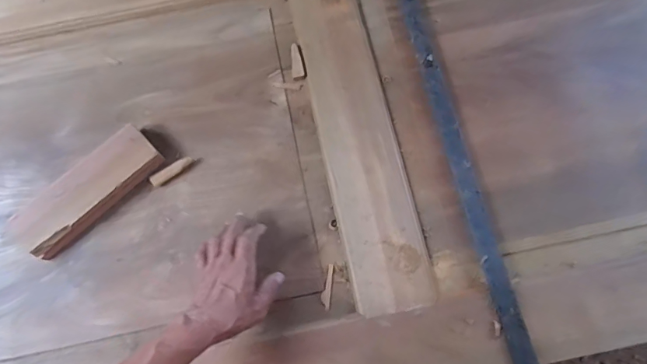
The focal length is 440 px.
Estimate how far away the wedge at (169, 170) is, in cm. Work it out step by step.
Edge pixels: (151, 183), (193, 158)
Physical size ≈ 7.7 cm
Apparent size = √((193 - 151)² + (183 - 158)²) = 49 px
Distance from the camera = focal length × physical size / apparent size = 440 × 7.7 / 49 = 69.1 cm
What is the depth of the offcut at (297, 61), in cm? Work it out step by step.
Edge pixels: (296, 43), (299, 79)
Physical size ≈ 6.2 cm
Apparent size = √((299 - 296)² + (79 - 43)²) = 36 px
Distance from the camera = focal length × physical size / apparent size = 440 × 6.2 / 36 = 75.8 cm
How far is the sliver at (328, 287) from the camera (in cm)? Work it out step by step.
Edge pixels: (330, 263), (324, 309)
Physical size ≈ 6.7 cm
Apparent size = √((330 - 324)² + (309 - 263)²) = 46 px
Distance from the camera = focal length × physical size / apparent size = 440 × 6.7 / 46 = 64.1 cm
